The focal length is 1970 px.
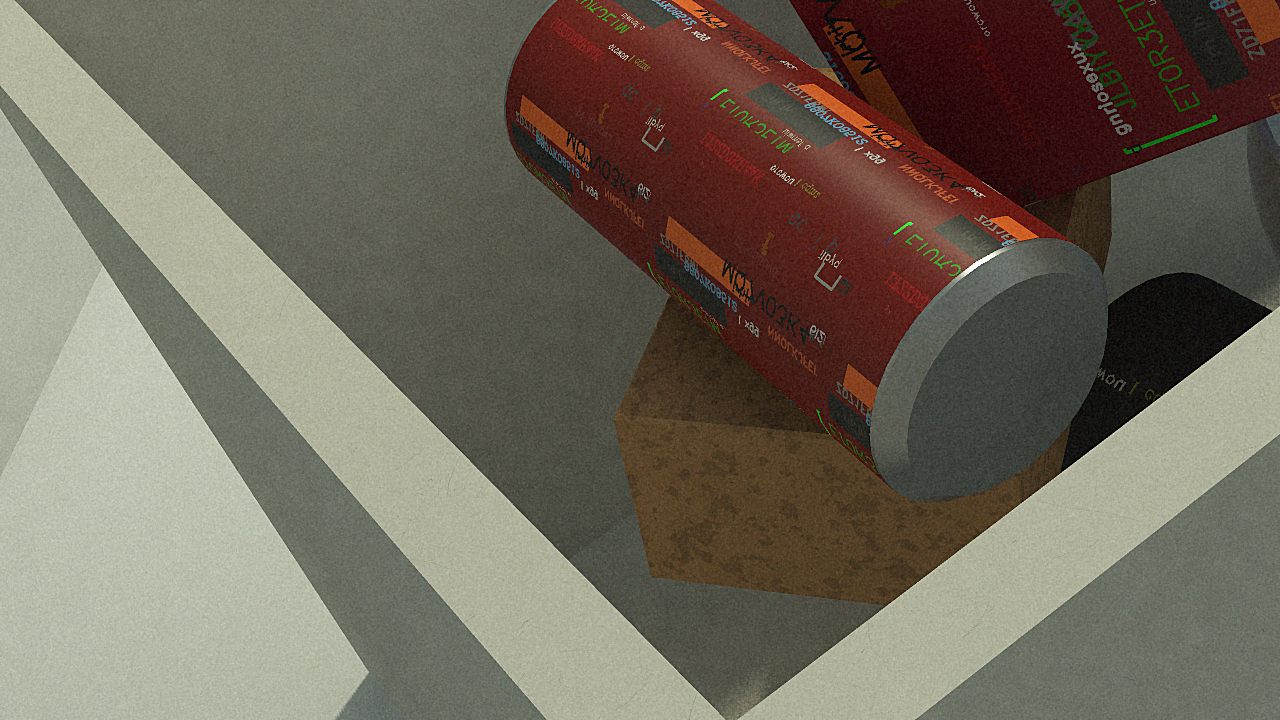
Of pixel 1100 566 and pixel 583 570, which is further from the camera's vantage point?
pixel 583 570

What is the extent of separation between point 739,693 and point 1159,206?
0.200 m

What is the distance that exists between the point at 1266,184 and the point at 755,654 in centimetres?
16.9

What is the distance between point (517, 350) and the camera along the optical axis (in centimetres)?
50.9

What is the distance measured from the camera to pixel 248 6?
432 millimetres

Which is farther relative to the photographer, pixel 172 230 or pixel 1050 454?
pixel 1050 454

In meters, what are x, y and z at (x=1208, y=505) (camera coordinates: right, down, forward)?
(0.058, 0.015, 0.201)

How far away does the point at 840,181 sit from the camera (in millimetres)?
346

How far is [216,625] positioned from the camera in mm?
582

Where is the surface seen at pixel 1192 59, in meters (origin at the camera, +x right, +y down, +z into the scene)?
(0.103, -0.056, 0.367)

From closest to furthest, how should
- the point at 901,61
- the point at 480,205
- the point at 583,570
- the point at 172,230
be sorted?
1. the point at 172,230
2. the point at 901,61
3. the point at 480,205
4. the point at 583,570

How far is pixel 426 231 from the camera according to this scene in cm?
48.0

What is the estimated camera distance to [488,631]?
0.721 ft

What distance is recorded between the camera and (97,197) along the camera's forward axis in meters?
0.328

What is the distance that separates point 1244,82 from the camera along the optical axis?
0.365 metres

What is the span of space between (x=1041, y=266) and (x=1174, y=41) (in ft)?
0.219

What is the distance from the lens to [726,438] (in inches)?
15.10

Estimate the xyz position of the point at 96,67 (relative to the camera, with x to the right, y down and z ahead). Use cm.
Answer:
(-11.6, -6.3, 42.0)

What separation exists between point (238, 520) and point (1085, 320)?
0.347m

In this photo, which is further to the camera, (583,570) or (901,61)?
(583,570)

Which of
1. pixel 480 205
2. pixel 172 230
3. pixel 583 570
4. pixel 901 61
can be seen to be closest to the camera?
pixel 172 230

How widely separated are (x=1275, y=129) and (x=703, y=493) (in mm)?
187

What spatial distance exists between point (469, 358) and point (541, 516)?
5.8cm
